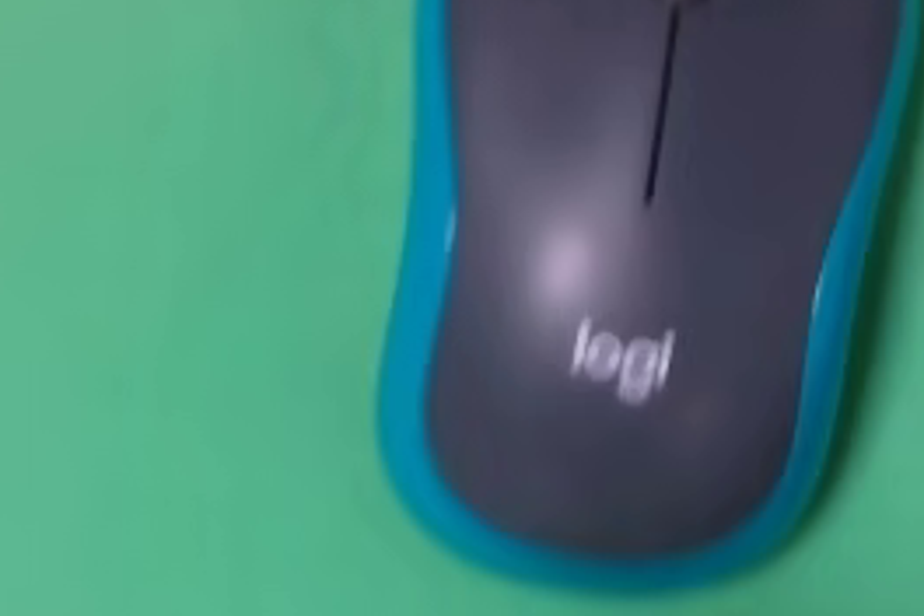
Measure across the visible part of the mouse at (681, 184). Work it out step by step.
Physical span ~ 5.5 cm
Edges: (415, 158), (878, 204)
Apparent span = sqrt((878 - 415)**2 + (204 - 158)**2) = 465 px
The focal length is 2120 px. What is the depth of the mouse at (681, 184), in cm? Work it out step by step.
Distance from the camera = focal length * physical span / apparent span = 2120 * 5.5 / 465 = 25.1 cm
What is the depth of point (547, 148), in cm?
24.0
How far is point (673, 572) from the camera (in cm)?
26.3
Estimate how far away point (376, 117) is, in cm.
27.6
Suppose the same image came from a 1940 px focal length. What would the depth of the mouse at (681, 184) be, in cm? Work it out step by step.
Distance from the camera = focal length * physical span / apparent span = 1940 * 5.5 / 465 = 22.9 cm
